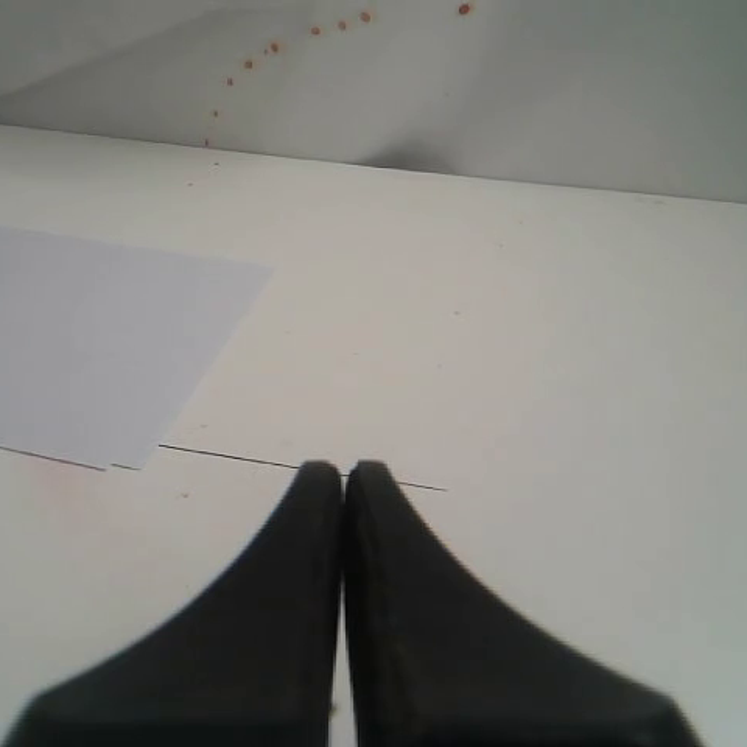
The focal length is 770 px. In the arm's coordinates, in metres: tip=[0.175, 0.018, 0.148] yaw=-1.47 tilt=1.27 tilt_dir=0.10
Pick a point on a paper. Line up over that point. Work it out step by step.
Paper: at (55, 346)
Spot straight below the gripper: below the picture
Offset right in the picture ~ -0.157 m
Offset up in the picture ~ 0.287 m
Picture right, in the arm's axes = (cos(yaw), sin(yaw)) = (cos(-1.47), sin(-1.47)) = (0.101, -0.995)
Picture up, in the arm's axes = (-sin(yaw), cos(yaw)) = (0.995, 0.101)
Move = offset right * picture right + offset up * picture up = -0.157 * (0.101, -0.995) + 0.287 * (0.995, 0.101) = (0.270, 0.185) m
New position = tip + move = (0.175, 0.018) + (0.270, 0.185) = (0.445, 0.203) m
Distance to move = sqrt(0.270**2 + 0.185**2) = 0.327 m
Already lined up (within 0.02 m)? 0.327 >= 0.02, so no
